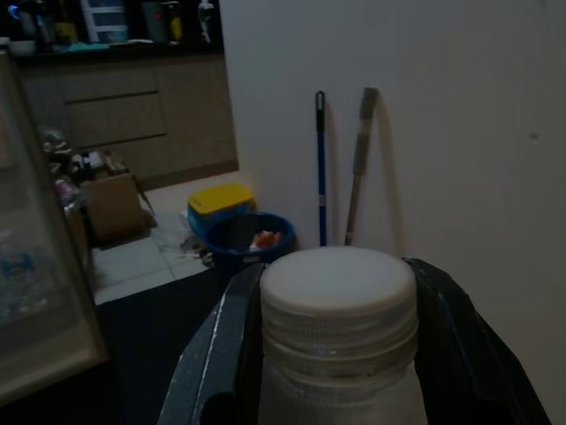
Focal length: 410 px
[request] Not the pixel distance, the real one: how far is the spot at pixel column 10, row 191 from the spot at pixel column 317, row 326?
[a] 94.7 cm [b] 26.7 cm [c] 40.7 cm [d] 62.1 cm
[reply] a
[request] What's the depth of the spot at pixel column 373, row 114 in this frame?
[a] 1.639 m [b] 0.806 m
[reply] b
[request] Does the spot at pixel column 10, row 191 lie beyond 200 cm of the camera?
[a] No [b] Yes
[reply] a
